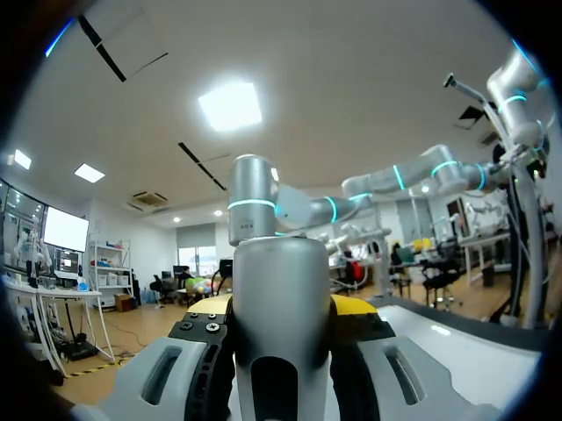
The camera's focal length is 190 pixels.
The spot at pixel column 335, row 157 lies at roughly 3.059 m from the camera.
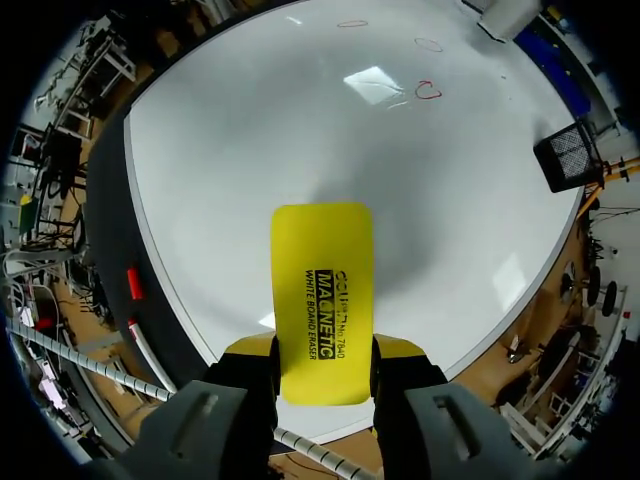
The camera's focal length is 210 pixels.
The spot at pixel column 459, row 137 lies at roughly 0.164 m from the camera.
